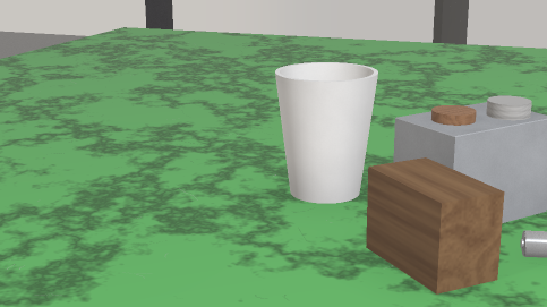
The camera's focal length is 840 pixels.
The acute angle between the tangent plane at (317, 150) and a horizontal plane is 83 degrees.
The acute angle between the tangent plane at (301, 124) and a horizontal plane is 83 degrees.
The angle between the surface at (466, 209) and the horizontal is 90 degrees.
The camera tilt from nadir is 73 degrees.
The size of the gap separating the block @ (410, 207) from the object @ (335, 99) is 65mm.
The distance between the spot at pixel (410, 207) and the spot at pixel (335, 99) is 111mm.
